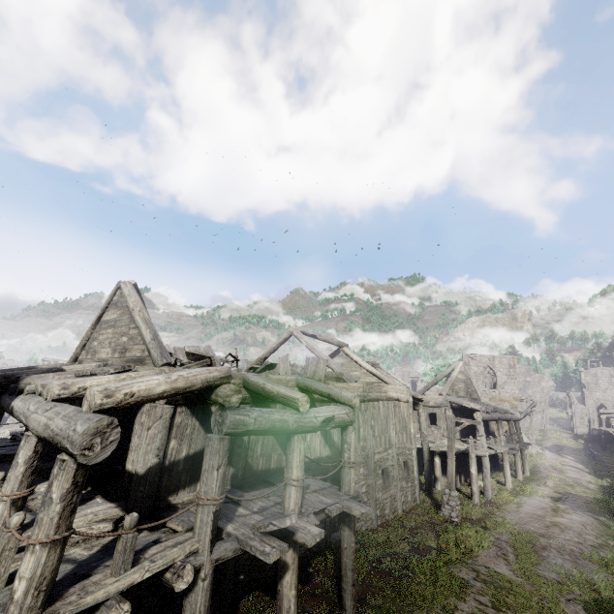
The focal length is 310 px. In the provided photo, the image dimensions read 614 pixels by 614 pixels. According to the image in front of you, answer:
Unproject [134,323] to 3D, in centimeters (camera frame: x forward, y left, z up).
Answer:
(975, 543, -58)

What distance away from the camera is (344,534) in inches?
327

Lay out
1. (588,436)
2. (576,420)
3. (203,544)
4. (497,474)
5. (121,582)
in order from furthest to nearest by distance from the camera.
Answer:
1. (576,420)
2. (588,436)
3. (497,474)
4. (203,544)
5. (121,582)

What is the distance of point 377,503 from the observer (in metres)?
13.5

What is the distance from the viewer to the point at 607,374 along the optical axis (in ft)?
165

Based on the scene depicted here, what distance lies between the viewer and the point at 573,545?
1316 cm

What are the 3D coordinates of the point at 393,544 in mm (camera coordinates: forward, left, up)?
(11435, -3213, -8877)

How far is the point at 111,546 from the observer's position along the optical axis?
5523 millimetres

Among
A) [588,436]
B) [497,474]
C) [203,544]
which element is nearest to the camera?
[203,544]

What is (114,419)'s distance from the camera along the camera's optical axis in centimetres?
446

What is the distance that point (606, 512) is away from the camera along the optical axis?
1888 centimetres

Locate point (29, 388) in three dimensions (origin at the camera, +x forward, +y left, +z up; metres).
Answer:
(7.23, 6.46, -1.94)

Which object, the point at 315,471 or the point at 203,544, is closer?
the point at 203,544

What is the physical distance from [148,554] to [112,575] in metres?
0.56

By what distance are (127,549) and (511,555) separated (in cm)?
1381

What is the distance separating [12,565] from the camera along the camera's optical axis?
4946 mm

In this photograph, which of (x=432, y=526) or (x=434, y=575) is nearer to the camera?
(x=434, y=575)

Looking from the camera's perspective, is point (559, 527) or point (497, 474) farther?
point (497, 474)

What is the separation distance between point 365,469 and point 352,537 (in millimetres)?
5146

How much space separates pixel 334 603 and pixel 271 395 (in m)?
5.74

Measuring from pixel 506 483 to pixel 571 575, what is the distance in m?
13.7

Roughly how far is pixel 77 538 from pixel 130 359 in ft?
15.4

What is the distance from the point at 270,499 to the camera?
7739 millimetres
